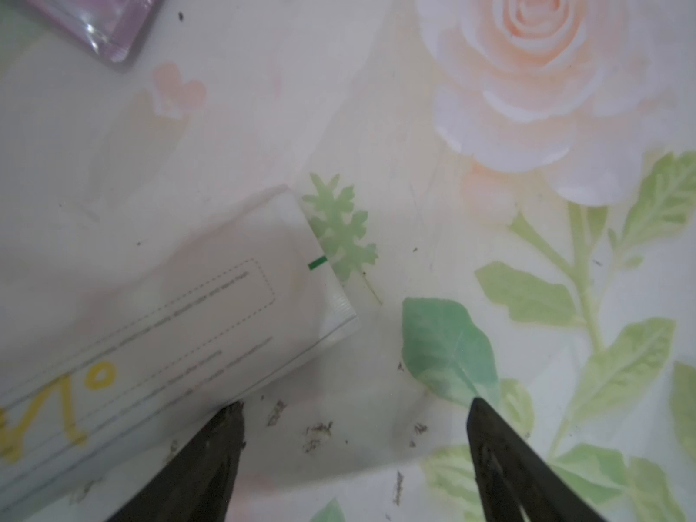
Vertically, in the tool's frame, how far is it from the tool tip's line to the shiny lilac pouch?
up: 10 cm

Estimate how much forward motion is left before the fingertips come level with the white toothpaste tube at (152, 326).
approx. 1 cm

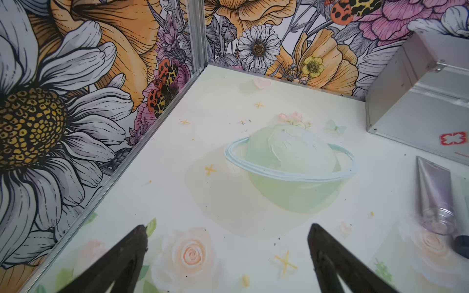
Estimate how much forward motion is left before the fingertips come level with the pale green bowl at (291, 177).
approx. 19 cm

